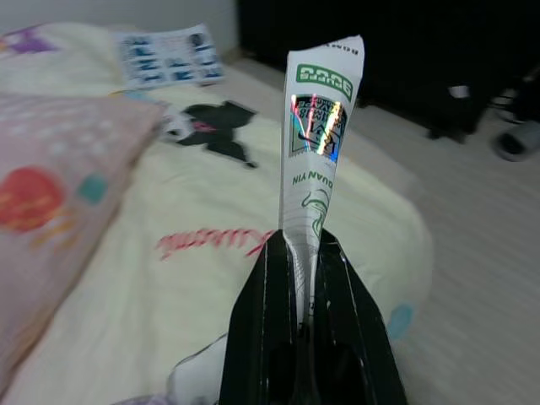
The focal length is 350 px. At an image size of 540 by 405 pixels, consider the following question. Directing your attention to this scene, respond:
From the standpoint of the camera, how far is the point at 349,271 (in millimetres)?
82

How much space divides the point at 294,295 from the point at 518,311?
986 millimetres

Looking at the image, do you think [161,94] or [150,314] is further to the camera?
[161,94]

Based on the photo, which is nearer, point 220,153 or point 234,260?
point 234,260

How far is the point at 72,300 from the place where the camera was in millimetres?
348

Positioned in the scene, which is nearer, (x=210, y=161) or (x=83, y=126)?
(x=83, y=126)

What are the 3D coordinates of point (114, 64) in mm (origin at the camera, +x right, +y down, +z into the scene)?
(-312, -277, 685)

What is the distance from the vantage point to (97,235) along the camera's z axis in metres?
0.403

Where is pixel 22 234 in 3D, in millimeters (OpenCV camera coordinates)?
(-234, 27, 327)

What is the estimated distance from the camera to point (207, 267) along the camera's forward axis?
0.378 meters

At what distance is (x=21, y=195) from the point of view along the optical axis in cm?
33.9

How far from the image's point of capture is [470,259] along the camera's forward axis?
0.904 meters

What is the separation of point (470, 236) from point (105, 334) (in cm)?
92.0

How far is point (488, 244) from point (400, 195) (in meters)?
0.611

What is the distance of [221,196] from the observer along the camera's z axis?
0.439 meters

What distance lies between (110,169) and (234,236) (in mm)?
180

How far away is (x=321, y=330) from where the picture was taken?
0.074 m

